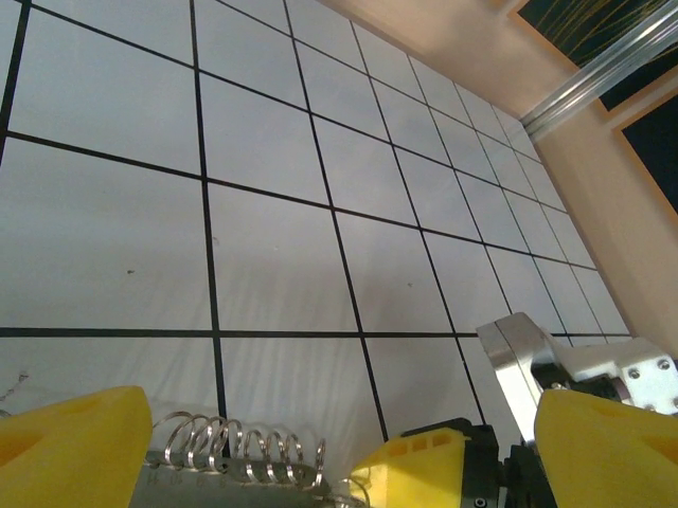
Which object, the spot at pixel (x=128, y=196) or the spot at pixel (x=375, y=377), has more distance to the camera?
The spot at pixel (x=375, y=377)
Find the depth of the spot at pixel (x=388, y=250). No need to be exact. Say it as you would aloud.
Thirteen inches
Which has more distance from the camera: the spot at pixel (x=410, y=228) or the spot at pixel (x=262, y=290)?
The spot at pixel (x=410, y=228)
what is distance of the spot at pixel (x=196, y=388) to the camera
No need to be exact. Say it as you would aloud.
Eight inches
